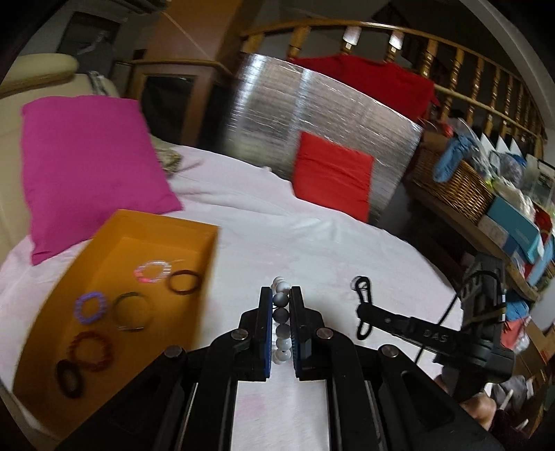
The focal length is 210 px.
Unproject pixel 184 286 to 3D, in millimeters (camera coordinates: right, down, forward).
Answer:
(-139, 71, 292)

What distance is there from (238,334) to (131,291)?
26.4cm

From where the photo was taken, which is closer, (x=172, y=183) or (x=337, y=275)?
(x=337, y=275)

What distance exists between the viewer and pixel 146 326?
217 millimetres

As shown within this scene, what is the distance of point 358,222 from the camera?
78.8cm

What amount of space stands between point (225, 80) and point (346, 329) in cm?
108.6

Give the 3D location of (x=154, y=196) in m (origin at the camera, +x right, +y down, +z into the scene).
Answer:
(-0.275, -0.096, 0.417)

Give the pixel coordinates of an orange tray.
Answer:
[208, 250]

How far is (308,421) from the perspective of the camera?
184mm

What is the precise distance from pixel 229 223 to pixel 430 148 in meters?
0.94

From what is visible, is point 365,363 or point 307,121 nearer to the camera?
point 365,363

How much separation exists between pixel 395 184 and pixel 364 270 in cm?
81.9

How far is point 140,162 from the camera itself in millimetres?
387

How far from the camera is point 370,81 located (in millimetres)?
783

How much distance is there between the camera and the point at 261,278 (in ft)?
1.23

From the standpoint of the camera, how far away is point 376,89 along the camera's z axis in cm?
80.1

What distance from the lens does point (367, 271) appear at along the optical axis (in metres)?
0.50

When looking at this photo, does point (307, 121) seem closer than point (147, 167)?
No

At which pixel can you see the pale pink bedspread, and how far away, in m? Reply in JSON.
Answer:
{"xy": [312, 243], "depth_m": 0.533}
